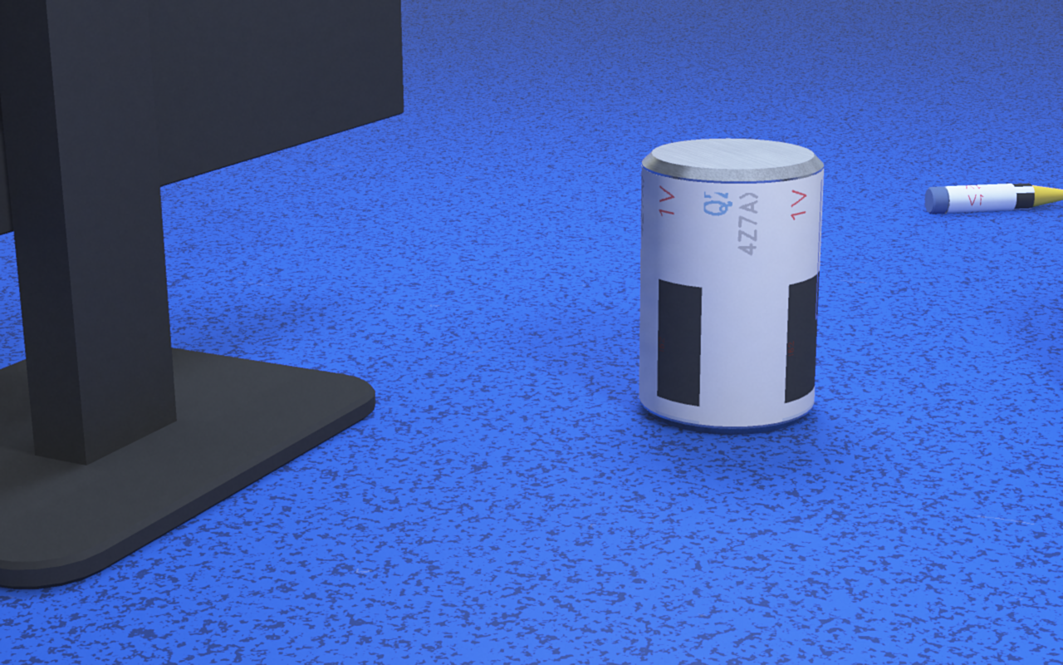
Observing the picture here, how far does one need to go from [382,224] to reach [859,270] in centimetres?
29.9

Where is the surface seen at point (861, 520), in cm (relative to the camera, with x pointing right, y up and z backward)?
(11.8, -6.7, -62.1)

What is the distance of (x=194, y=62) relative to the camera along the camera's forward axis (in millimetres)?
724

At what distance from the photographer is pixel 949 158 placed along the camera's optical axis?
1262 millimetres

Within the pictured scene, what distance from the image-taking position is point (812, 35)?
195.7 cm

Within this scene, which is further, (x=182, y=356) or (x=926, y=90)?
(x=926, y=90)

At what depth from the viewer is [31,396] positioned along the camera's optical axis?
25.79 inches

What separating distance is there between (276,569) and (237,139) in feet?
0.797

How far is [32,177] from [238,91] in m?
0.147

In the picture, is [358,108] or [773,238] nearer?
[773,238]

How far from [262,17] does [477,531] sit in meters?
0.275

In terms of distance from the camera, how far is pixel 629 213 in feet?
3.604

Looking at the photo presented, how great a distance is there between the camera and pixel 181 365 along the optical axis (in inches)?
30.29

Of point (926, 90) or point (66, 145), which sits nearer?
point (66, 145)

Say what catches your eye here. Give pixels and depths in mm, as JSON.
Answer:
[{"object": "marker", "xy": [988, 198], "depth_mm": 1084}]

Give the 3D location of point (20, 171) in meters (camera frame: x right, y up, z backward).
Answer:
(-0.185, 0.058, -0.628)

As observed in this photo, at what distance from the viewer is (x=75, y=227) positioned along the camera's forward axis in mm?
630

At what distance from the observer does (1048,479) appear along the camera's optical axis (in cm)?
65.8
